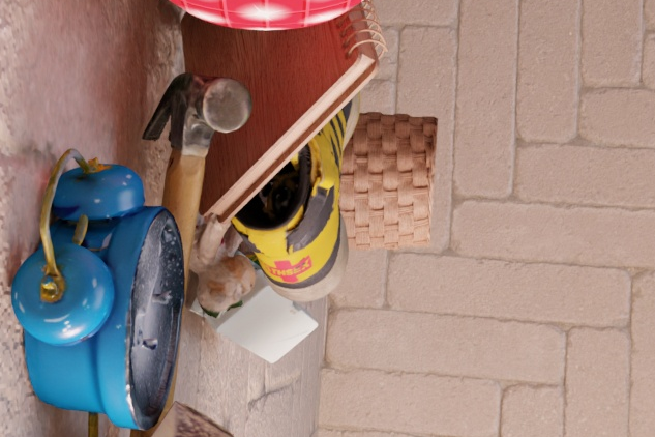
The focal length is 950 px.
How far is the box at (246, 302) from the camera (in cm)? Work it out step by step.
Opposite edges: (200, 273), (288, 353)
Physical size ~ 11.2 cm
Size in the image = sqrt((288 - 200)**2 + (353 - 273)**2) = 119 px
Distance = focal length * physical size / size in the image = 950 * 11.2 / 119 = 89.4 cm
